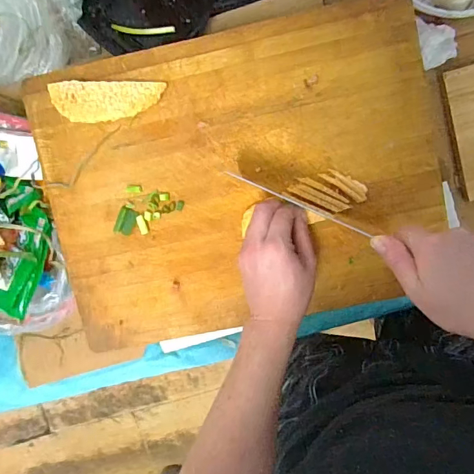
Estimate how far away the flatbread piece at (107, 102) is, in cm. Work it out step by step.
Edges: (47, 90), (165, 90)
Actual size: about 13.3 cm
Size in the image = 165 - 47 = 118 px
Focal length: about 430 px
Distance = focal length * actual size / size in the image = 430 * 13.3 / 118 = 48.5 cm
